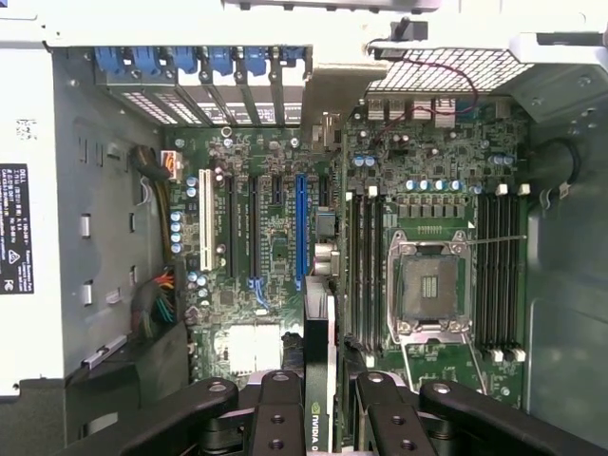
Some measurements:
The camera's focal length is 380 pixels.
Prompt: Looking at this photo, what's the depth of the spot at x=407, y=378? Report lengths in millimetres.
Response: About 340 mm

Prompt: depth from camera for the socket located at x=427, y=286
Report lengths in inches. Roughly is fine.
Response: About 13 in

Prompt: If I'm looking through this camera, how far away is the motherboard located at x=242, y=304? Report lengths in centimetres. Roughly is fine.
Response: About 33 cm

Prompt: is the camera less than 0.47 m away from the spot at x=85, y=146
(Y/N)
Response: Y

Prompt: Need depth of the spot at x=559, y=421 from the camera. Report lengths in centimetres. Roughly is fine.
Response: About 30 cm

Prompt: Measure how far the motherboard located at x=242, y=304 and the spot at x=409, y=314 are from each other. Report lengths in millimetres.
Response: About 150 mm

